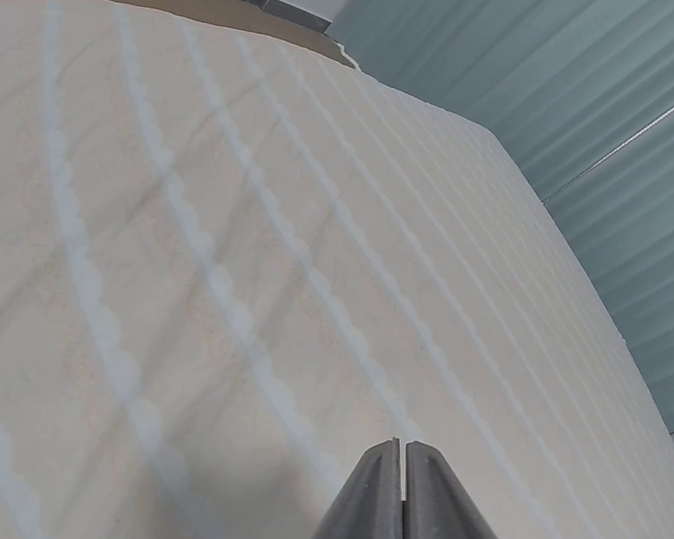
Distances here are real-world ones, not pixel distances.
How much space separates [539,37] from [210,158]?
155.1 cm

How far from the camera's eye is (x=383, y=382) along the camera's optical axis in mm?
254

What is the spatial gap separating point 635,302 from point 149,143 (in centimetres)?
162.7

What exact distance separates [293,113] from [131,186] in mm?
223

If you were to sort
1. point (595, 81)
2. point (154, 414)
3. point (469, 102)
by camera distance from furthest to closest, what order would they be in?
point (469, 102), point (595, 81), point (154, 414)

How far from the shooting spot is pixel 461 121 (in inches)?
33.36

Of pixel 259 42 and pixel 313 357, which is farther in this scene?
pixel 259 42

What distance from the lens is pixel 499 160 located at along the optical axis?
878mm

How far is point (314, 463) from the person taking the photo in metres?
0.19

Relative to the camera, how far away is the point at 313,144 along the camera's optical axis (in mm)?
370

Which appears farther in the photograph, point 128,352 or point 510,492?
point 510,492

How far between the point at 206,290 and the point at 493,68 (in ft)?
5.24

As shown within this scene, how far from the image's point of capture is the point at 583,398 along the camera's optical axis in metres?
0.44

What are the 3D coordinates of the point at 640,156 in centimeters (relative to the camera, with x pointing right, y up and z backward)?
(117.1, 47.2, -94.1)

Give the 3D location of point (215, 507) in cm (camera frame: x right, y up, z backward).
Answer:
(-6.9, -12.3, -15.3)

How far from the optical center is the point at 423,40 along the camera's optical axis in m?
1.46

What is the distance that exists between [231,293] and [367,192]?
211mm

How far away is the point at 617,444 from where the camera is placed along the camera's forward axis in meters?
0.44

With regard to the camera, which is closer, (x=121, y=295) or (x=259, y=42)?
(x=121, y=295)

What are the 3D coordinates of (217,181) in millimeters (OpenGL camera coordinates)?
(-98, 70, -268)

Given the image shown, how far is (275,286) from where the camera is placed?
24.7 cm

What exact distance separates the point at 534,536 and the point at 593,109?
148.5 centimetres

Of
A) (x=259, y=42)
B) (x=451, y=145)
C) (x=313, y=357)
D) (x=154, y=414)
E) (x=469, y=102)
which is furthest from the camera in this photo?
(x=469, y=102)
